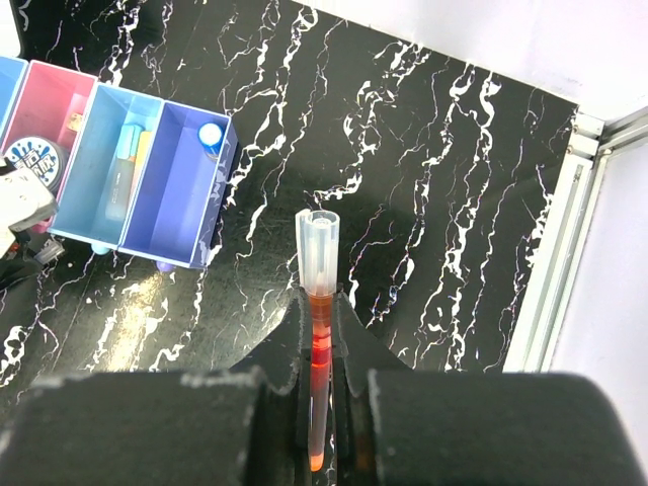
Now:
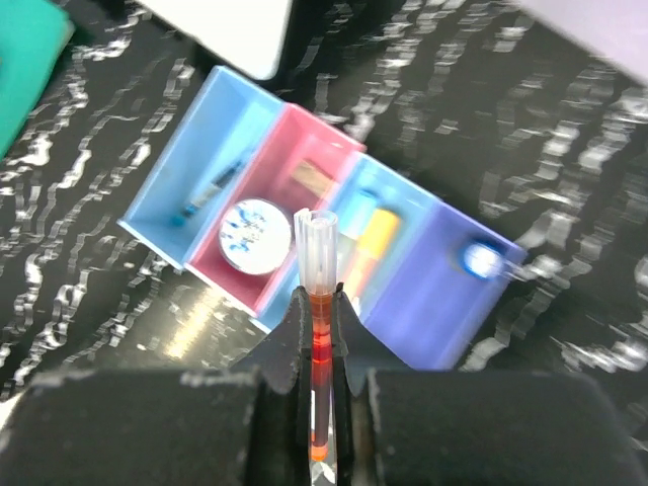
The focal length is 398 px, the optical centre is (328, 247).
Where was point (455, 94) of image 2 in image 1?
[180, 40]
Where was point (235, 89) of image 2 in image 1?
out of view
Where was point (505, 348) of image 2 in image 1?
[269, 208]
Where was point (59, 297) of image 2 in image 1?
out of view
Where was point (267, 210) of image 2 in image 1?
[36, 142]
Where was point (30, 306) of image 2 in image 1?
out of view
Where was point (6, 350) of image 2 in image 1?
out of view
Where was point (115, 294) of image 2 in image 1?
out of view
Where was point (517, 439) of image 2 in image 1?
on the gripper
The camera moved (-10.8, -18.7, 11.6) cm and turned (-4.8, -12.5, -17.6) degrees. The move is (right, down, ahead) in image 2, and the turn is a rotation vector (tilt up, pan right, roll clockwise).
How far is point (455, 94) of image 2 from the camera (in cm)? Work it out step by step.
Match in image 1: (180, 40)
Lens distortion: small
With the camera's turn undone = (180, 40) rotated by (4.8, 12.5, 17.6) degrees = (340, -18)
Parallax in x = 340 - 455 = -115 px
Pixels from centre = 340 - 328 = 12 px
Depth = (focal length * move right - pixels from centre * move ahead) / parallax = (398 * (-10.8) - 12 * 11.6) / (-115) = (-4298.4 - 139.2) / (-115) = -4437.6 / (-115) = 38.6 cm
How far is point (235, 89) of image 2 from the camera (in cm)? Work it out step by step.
Match in image 1: out of view, so can't triangulate
Estimated depth ~ 37.6 cm
